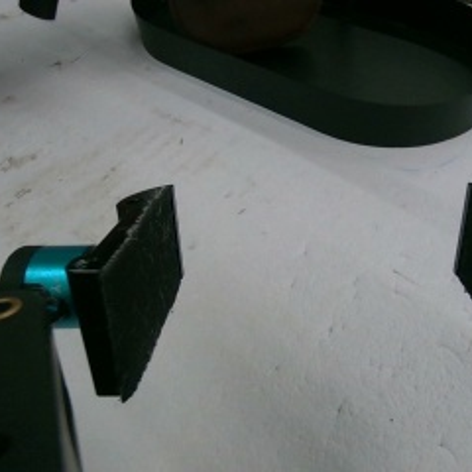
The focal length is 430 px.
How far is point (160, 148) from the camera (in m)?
0.260
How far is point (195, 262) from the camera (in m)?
0.205
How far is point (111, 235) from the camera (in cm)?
8.6
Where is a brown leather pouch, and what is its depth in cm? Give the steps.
Location: (242, 26)
Endpoints: (179, 26), (307, 26)
Span in pixels = 307 - 179 = 128 px
Physical span ≈ 9.4 cm
Depth = focal length · physical span / span in pixels = 430 · 9.4 / 128 = 31.6 cm
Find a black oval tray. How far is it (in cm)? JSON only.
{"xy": [384, 79], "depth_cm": 29.9}
